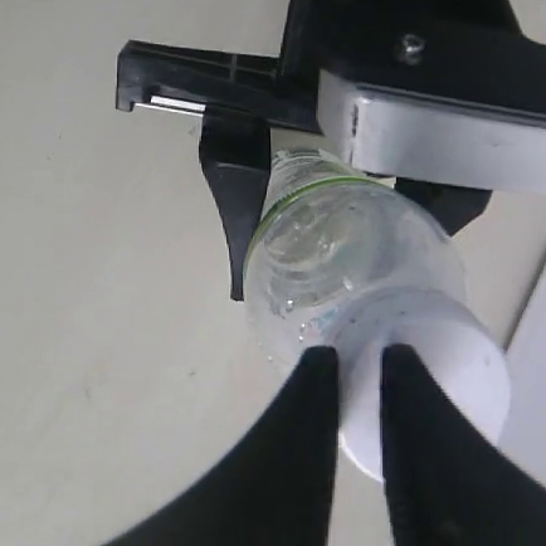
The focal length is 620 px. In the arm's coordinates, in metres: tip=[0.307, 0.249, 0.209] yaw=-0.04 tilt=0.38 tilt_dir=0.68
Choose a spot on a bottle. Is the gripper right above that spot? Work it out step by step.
Bottle: at (351, 269)
Going straight down, the gripper lands at: (362, 394)
Error right in the picture: about 0.008 m
Error up in the picture: about 0.016 m
Picture right, in the arm's axes = (cos(yaw), sin(yaw)) = (cos(-0.04), sin(-0.04)) = (0.999, -0.040)
Picture up, in the arm's axes = (-sin(yaw), cos(yaw)) = (0.040, 0.999)
Move = error right * picture right + error up * picture up = 0.008 * (0.999, -0.040) + 0.016 * (0.040, 0.999) = (0.009, 0.016) m
New position = tip + move = (0.307, 0.249) + (0.009, 0.016) = (0.316, 0.265) m
Length of the move = sqrt(0.009^2 + 0.016^2) = 0.018 m
Lined up (within 0.02 m)? 0.018 < 0.02, so yes
